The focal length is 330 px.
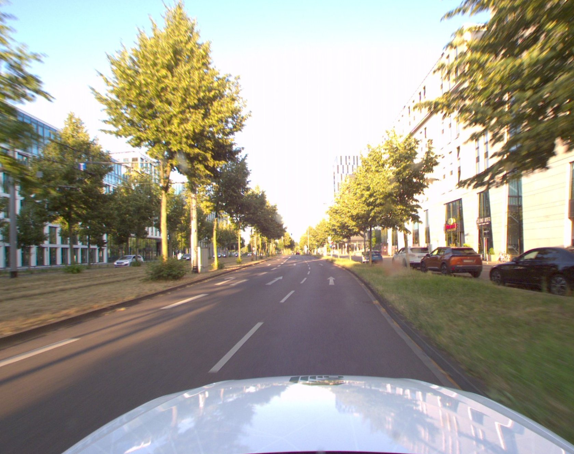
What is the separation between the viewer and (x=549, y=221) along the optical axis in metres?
23.0

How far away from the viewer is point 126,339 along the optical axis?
6.01 m

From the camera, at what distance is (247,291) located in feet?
42.0

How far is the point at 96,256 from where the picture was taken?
69.8 metres

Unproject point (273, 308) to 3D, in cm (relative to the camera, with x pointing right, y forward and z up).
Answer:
(-35, 916, -225)

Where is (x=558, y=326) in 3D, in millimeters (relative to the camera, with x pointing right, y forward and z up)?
(4695, 5235, -1690)

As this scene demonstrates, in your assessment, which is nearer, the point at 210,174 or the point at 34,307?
the point at 34,307

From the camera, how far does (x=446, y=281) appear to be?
1206 centimetres

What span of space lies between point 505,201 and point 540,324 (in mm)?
27742

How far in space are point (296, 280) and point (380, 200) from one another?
5910 millimetres

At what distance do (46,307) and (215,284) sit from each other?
7358 millimetres

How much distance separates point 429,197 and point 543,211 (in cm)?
2189

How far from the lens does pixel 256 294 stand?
12.0 metres

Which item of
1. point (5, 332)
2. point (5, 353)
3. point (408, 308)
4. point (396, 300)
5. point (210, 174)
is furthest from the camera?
point (210, 174)

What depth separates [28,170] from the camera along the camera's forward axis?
717cm

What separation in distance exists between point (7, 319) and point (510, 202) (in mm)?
34751

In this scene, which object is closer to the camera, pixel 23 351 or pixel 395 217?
pixel 23 351

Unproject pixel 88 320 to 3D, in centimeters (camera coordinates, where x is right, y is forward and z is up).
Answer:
(-451, 785, -213)

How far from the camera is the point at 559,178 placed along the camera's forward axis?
2226 centimetres

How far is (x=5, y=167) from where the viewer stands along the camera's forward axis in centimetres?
754

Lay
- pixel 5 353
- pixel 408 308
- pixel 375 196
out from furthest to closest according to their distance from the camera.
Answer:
1. pixel 375 196
2. pixel 408 308
3. pixel 5 353

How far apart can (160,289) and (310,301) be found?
19.5 ft
